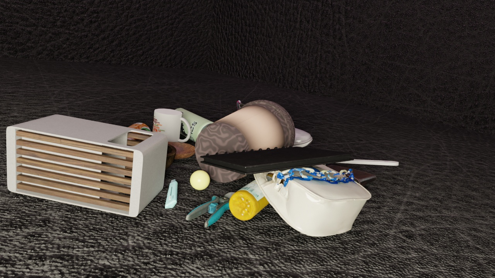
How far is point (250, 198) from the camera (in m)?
0.666
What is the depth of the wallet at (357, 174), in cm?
93.0
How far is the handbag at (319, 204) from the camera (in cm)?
66.4
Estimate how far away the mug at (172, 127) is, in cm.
97.8
